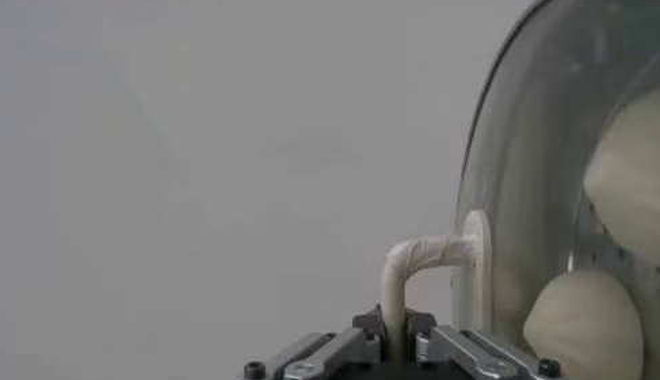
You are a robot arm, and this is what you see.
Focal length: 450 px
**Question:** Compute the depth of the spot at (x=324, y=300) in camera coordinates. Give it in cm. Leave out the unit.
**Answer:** 54.1

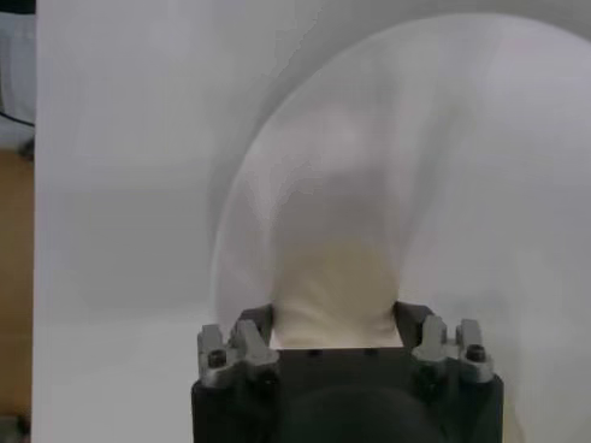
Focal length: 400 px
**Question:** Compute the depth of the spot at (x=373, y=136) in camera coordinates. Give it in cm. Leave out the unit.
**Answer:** 24.3

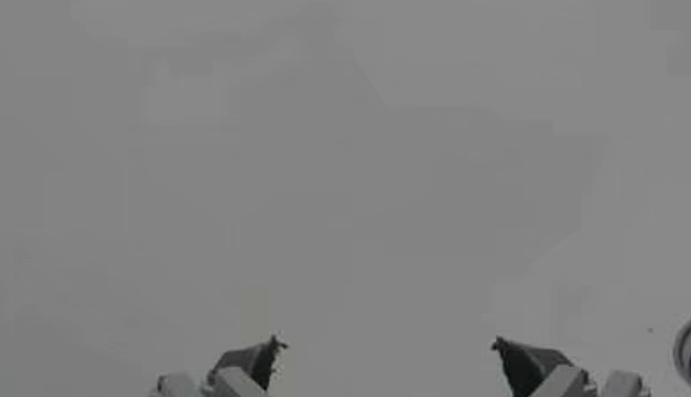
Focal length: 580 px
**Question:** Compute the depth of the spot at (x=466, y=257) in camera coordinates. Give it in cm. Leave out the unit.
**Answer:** 66.0

